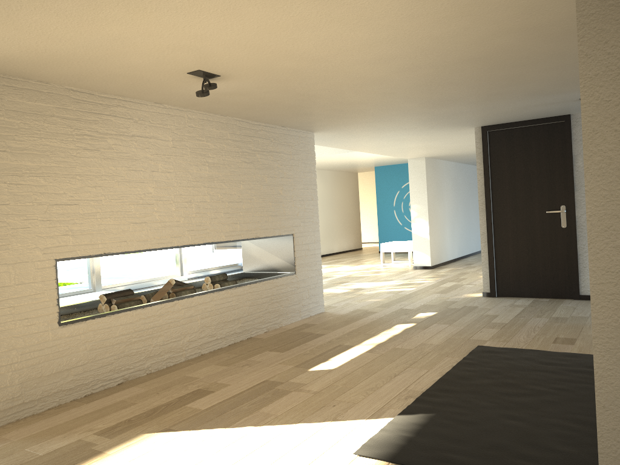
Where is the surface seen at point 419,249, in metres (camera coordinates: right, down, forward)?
(1.93, 0.42, 9.43)

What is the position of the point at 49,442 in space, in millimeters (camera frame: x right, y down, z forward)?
(-1299, 1083, 2676)

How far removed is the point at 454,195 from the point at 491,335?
21.5 ft

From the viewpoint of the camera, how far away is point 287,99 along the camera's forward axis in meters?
4.11

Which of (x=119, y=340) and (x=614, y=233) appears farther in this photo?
(x=119, y=340)

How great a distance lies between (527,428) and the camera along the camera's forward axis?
2.47m

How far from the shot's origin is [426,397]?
2.97m

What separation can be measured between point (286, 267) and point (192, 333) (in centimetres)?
152

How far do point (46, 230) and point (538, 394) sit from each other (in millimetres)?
2968

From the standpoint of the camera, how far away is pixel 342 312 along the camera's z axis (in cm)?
574

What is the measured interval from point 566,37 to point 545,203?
3177mm

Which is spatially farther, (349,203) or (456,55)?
(349,203)

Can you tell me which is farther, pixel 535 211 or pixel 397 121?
pixel 535 211

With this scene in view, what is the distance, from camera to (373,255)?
1315 centimetres

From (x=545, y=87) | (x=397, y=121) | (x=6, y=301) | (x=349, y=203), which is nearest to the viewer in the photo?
(x=6, y=301)

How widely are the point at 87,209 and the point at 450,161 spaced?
8.23m

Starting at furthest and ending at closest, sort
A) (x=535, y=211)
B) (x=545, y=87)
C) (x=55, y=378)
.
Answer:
(x=535, y=211)
(x=545, y=87)
(x=55, y=378)

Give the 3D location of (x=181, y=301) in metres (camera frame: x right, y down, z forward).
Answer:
(-0.98, 0.58, 4.10)

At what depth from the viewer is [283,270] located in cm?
550

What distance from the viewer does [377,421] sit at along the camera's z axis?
8.86 ft

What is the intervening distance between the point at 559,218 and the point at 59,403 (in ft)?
16.5

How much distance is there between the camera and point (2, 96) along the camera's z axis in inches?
119

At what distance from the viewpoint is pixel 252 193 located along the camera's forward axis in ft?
16.0
